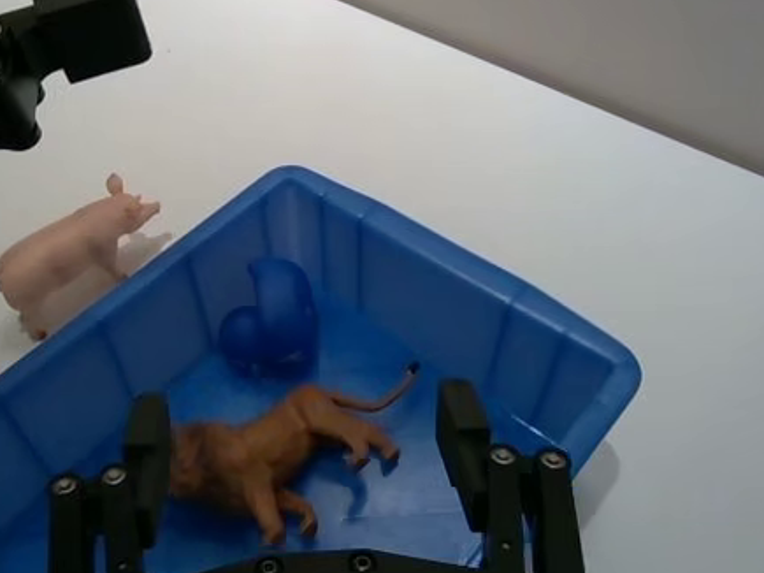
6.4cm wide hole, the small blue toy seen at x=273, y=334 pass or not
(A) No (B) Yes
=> (B) Yes
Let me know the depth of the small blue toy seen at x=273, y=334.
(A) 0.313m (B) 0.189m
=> (A) 0.313m
